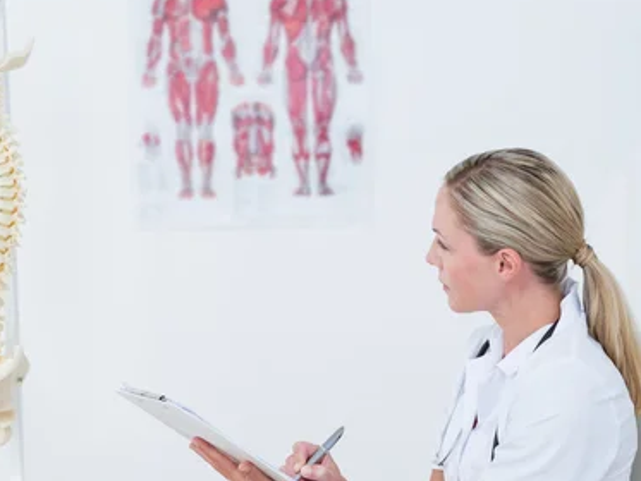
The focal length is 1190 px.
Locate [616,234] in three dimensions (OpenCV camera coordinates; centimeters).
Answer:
(64, -1, 253)

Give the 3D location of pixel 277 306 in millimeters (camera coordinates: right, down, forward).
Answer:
(-94, 146, 2619)

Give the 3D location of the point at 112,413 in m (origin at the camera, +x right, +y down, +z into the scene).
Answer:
(-0.46, 0.38, 2.66)

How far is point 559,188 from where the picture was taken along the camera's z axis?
5.20 ft

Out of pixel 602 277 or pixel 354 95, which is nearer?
pixel 602 277

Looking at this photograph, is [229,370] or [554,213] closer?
[554,213]

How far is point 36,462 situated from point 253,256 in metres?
0.67

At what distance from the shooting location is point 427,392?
2605 millimetres

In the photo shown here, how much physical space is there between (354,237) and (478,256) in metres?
0.97

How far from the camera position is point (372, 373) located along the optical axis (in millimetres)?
2610

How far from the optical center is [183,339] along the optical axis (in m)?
2.64

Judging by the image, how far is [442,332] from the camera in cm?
259

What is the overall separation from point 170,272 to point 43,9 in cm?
64

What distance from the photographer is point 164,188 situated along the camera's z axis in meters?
2.63

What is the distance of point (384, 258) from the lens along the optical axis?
102 inches

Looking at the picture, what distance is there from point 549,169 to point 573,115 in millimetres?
989

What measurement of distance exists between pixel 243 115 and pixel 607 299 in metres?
1.20

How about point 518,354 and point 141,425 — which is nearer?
point 518,354

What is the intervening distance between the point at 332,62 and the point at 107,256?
654 mm

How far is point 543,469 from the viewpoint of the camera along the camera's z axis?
1.49 meters

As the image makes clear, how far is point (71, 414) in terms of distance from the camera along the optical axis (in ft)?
8.75
